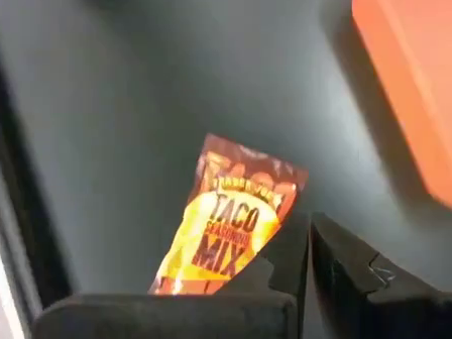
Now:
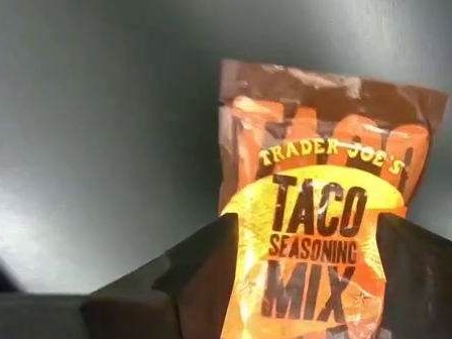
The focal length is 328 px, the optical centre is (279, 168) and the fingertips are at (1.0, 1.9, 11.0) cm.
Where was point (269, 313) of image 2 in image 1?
[196, 262]
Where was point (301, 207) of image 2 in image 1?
[226, 210]
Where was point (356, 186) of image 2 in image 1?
[256, 206]
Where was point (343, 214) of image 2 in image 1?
[246, 219]
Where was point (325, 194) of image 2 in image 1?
[239, 207]
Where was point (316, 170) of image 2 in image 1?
[238, 194]
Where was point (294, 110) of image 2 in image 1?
[235, 163]
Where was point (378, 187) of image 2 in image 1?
[266, 209]
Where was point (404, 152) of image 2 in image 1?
[282, 195]
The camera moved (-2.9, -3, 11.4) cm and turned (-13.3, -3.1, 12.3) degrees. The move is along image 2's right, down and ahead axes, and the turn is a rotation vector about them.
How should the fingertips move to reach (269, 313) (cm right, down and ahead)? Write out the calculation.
Same point in image 1: (196, 262)
Lens distortion: small
Without the rotation = (196, 262) rotated by (13.3, 3.1, -12.3) degrees = (230, 196)
Shift in y = 196 − 313 = -117 px
Pixels from centre = 196 − 168 = 28 px
Depth = (focal length × move down − pixels from centre × move ahead) / shift = (328 × (-3) − 28 × 11.4) / (-117) = (-984 − 319.2) / (-117) = -1303.2 / (-117) = 11.1 cm
Right of the camera = (x − centre x) × depth / focal length = (269 − 279) × 11.1 / 328 = -0.3 cm
Down from the camera = (y − centre y) × depth / focal length = (313 − 168) × 11.1 / 328 = 4.9 cm
From the fingertips = (right, down, depth) − fingertips = (-0.3, 4.9, 11.1) − (1.0, 1.9, 11.0) = (-1.3, 3.0, 0.1) cm
If I closed now, would that point be between the fingertips? no
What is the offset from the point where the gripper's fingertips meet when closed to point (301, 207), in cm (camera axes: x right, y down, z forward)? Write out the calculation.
Same point in image 1: (226, 210)
Lens distortion: small
Without the rotation = (226, 210) rotated by (13.3, 3.1, -12.3) degrees = (246, 142)
Shift in y = 142 − 207 = -65 px
Pixels from centre = 142 − 168 = -26 px
Depth = (focal length × move down − pixels from centre × move ahead) / shift = (328 × (-3) − (-26) × 11.4) / (-65) = (-984 − (-296.4)) / (-65) = -687.6 / (-65) = 10.6 cm
Right of the camera = (x − centre x) × depth / focal length = (301 − 279) × 10.6 / 328 = 0.7 cm
Down from the camera = (y − centre y) × depth / focal length = (207 − 168) × 10.6 / 328 = 1.3 cm
From the fingertips = (right, down, depth) − fingertips = (0.7, 1.3, 10.6) − (1.0, 1.9, 11.0) = (-0.3, -0.6, -0.4) cm
If I closed now, would that point be between the fingertips? yes
